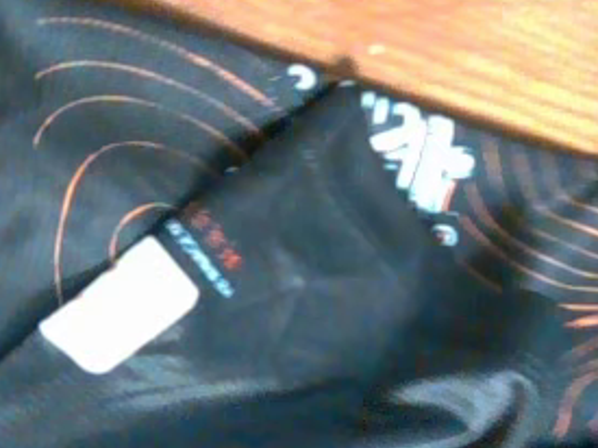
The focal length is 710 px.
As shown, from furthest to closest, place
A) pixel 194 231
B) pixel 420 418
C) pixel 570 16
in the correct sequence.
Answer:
pixel 570 16 > pixel 420 418 > pixel 194 231

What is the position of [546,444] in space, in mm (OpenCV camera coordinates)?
(90, 81, 265)

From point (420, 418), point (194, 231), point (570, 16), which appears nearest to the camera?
point (194, 231)

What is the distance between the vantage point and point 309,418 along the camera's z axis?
0.180 meters

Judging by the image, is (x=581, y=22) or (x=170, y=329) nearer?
(x=170, y=329)

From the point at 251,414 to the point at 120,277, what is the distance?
0.050 metres

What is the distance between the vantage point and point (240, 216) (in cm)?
16.4

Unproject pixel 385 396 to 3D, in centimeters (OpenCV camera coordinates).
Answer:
(2.2, 4.5, 18.5)

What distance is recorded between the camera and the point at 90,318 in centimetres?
15.6

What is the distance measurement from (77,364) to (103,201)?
3.8 centimetres

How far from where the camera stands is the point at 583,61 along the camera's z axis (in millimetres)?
223

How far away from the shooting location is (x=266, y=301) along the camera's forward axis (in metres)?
0.171

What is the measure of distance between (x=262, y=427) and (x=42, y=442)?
5.4 cm

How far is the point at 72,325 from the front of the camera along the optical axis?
0.508 ft

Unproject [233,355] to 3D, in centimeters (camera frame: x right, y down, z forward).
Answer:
(-1.6, 3.2, 17.2)

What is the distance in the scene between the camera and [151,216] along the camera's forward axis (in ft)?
0.525

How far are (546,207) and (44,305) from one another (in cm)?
15.3

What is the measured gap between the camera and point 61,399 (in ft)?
0.517

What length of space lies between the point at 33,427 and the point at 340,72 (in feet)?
0.403

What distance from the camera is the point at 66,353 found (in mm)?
155

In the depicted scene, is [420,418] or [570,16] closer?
[420,418]

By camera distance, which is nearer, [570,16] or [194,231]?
[194,231]

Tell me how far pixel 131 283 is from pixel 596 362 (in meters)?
0.173
